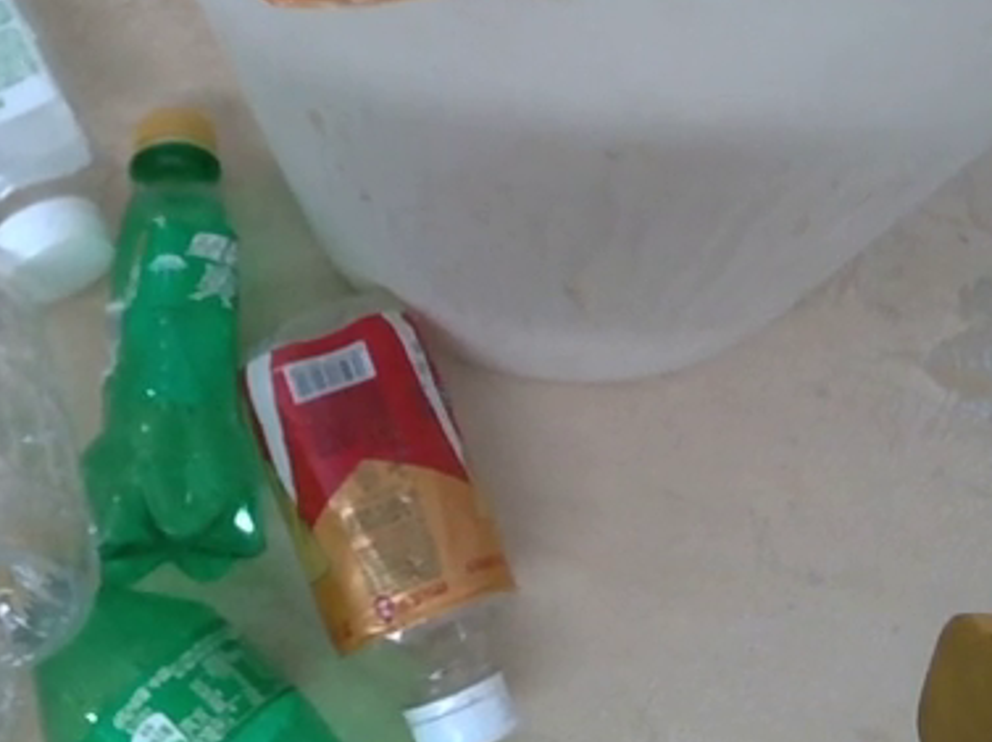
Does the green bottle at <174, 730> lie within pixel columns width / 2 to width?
no

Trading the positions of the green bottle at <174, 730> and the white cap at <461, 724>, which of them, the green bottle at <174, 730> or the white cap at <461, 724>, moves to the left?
the white cap

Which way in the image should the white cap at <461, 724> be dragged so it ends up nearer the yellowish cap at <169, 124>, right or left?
left

